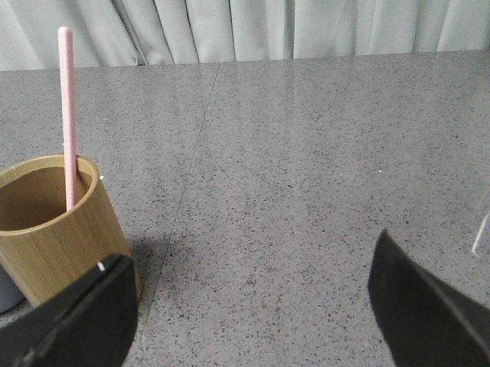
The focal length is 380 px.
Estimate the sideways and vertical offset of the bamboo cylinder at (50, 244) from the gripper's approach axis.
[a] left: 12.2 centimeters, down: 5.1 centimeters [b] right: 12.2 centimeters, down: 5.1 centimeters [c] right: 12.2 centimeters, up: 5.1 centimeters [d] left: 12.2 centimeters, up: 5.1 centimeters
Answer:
[a] left: 12.2 centimeters, down: 5.1 centimeters
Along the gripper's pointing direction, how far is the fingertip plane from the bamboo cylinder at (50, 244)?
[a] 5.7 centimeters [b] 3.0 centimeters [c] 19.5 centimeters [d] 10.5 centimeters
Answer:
[d] 10.5 centimeters
